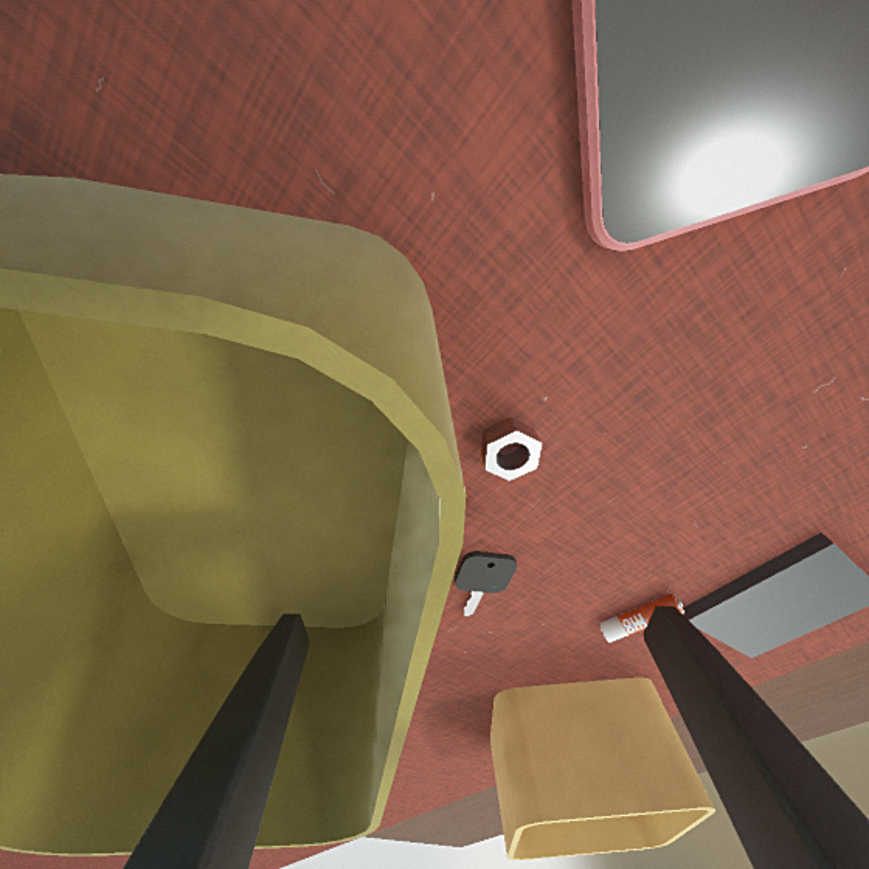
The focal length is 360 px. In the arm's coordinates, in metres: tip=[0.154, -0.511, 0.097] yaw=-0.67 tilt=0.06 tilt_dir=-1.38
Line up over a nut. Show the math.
Nut: at (515, 458)
Going straight down, the gripper lands at: (456, 493)
Offset right in the image: about 0.022 m
Offset up in the image: about 0.020 m
Image right, in the arm's axes = (cos(yaw), sin(yaw)) = (cos(-0.67), sin(-0.67)) = (0.784, -0.621)
Image up, in the arm's axes = (-sin(yaw), cos(yaw)) = (0.621, 0.784)
Move = offset right * image right + offset up * image up = 0.022 * (0.784, -0.621) + 0.020 * (0.621, 0.784) = (0.030, 0.002) m
New position = tip + move = (0.154, -0.511) + (0.030, 0.002) = (0.184, -0.509) m
Length of the move = sqrt(0.030^2 + 0.002^2) = 0.030 m
Already lined up (within 0.02 m)? 0.030 >= 0.02, so no
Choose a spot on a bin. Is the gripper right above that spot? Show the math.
Bin: at (210, 505)
Going straight down, the gripper lands at: (456, 493)
Offset right in the image: about -0.099 m
Offset up in the image: about 0.004 m
Image right, in the arm's axes = (cos(yaw), sin(yaw)) = (cos(-0.67), sin(-0.67)) = (0.784, -0.621)
Image up, in the arm's axes = (-sin(yaw), cos(yaw)) = (0.621, 0.784)
Move = offset right * image right + offset up * image up = -0.099 * (0.784, -0.621) + 0.004 * (0.621, 0.784) = (-0.075, 0.065) m
New position = tip + move = (0.154, -0.511) + (-0.075, 0.065) = (0.079, -0.446) m
Length of the move = sqrt((-0.075)^2 + 0.065^2) = 0.099 m
Lined up (within 0.02 m)? 0.099 >= 0.02, so no
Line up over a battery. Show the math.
Battery: at (635, 618)
Going straight down, the gripper lands at: (456, 493)
Offset right in the image: about 0.100 m
Offset up in the image: about -0.096 m
Image right, in the arm's axes = (cos(yaw), sin(yaw)) = (cos(-0.67), sin(-0.67)) = (0.784, -0.621)
Image up, in the arm's axes = (-sin(yaw), cos(yaw)) = (0.621, 0.784)
Move = offset right * image right + offset up * image up = 0.100 * (0.784, -0.621) + (-0.096) * (0.621, 0.784) = (0.019, -0.137) m
New position = tip + move = (0.154, -0.511) + (0.019, -0.137) = (0.173, -0.648) m
Length of the move = sqrt(0.019^2 + (-0.137)^2) = 0.138 m
Already lined up (within 0.02 m)? 0.138 >= 0.02, so no
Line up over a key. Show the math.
Key: at (483, 574)
Going straight down, the gripper lands at: (456, 493)
Offset right in the image: about 0.013 m
Offset up in the image: about -0.052 m
Image right, in the arm's axes = (cos(yaw), sin(yaw)) = (cos(-0.67), sin(-0.67)) = (0.784, -0.621)
Image up, in the arm's axes = (-sin(yaw), cos(yaw)) = (0.621, 0.784)
Move = offset right * image right + offset up * image up = 0.013 * (0.784, -0.621) + (-0.052) * (0.621, 0.784) = (-0.022, -0.049) m
New position = tip + move = (0.154, -0.511) + (-0.022, -0.049) = (0.132, -0.560) m
Length of the move = sqrt((-0.022)^2 + (-0.049)^2) = 0.054 m
Already lined up (within 0.02 m)? 0.054 >= 0.02, so no
